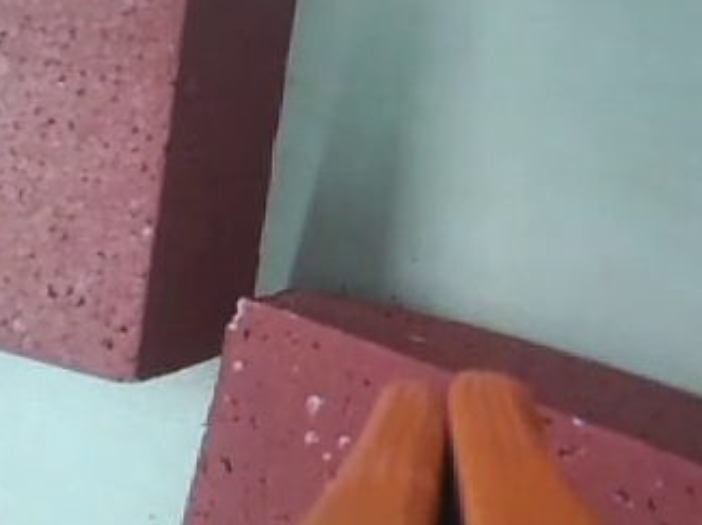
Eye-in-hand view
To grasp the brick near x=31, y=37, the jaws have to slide left.
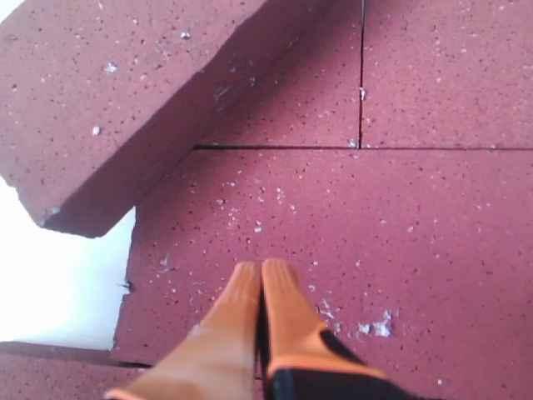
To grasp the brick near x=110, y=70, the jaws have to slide left.
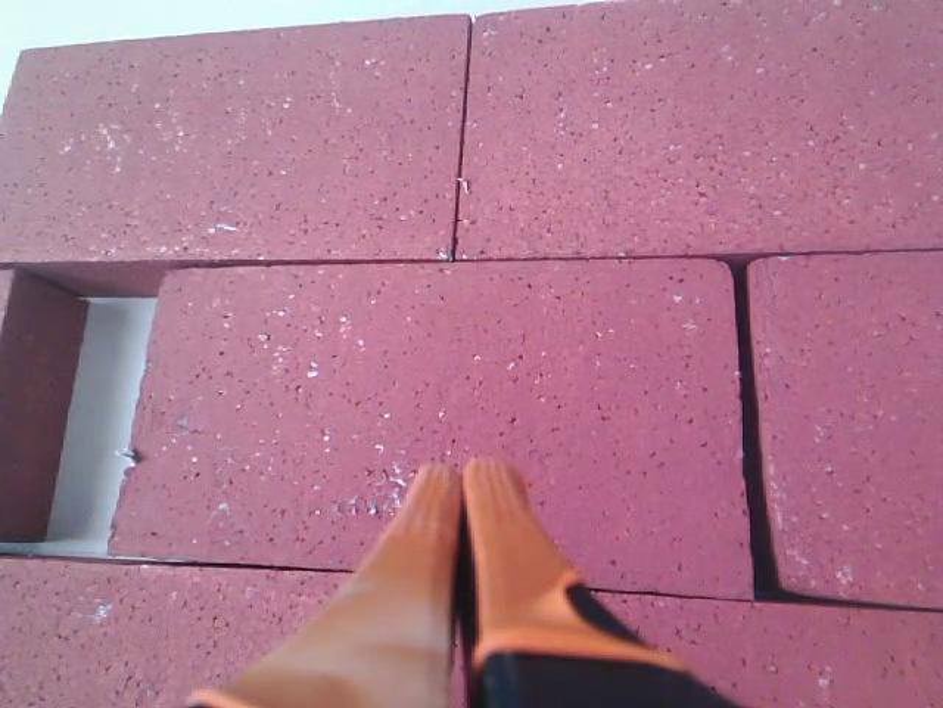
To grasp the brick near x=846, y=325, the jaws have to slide right.
